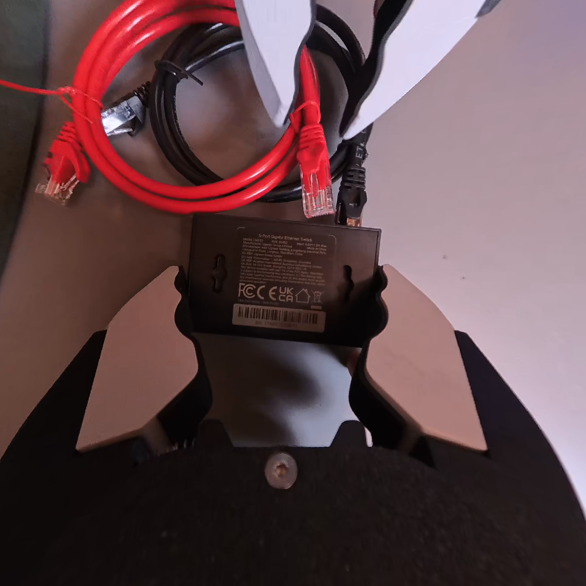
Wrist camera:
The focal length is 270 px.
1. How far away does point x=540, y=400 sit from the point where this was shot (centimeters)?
14.8 cm
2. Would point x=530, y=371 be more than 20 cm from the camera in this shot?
no
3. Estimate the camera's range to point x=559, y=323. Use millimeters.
149 mm
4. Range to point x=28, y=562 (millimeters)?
42 mm
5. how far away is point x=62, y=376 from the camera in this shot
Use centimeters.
7.0 cm
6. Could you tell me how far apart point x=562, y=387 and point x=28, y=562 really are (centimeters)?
20.8 cm
